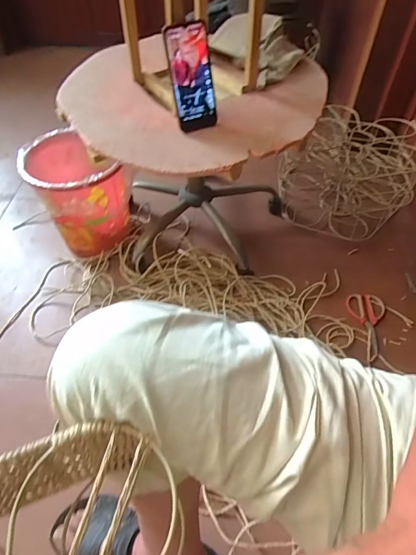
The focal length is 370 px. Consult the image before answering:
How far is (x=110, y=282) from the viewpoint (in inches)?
35.67

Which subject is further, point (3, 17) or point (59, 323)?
point (3, 17)

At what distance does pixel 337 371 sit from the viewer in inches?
12.55

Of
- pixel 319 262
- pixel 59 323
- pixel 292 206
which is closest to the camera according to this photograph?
pixel 59 323

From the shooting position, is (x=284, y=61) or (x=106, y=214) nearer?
(x=284, y=61)

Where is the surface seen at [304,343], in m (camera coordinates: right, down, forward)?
(0.095, 0.065, 0.359)

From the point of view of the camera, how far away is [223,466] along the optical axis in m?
0.283

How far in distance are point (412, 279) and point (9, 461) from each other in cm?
96.5

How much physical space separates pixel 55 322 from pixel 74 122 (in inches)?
17.70

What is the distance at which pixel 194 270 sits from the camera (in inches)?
36.17

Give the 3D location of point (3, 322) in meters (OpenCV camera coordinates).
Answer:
(-0.489, 0.108, 0.878)

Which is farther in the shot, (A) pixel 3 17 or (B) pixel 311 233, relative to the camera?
(A) pixel 3 17

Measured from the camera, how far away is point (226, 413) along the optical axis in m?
0.274

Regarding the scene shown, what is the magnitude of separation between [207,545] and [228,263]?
582 mm

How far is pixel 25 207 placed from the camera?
3.834 ft

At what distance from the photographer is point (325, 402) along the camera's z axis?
0.289 metres

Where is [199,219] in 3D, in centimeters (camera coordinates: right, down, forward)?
(-2.4, -17.2, 108.0)

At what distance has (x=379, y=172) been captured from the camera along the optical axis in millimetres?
1076

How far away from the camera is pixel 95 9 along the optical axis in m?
1.842

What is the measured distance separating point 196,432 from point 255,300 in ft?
2.094

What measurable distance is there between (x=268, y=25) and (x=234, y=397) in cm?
90.5

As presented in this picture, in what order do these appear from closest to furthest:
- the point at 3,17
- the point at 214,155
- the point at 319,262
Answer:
the point at 214,155 < the point at 319,262 < the point at 3,17

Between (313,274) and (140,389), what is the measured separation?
2.668ft
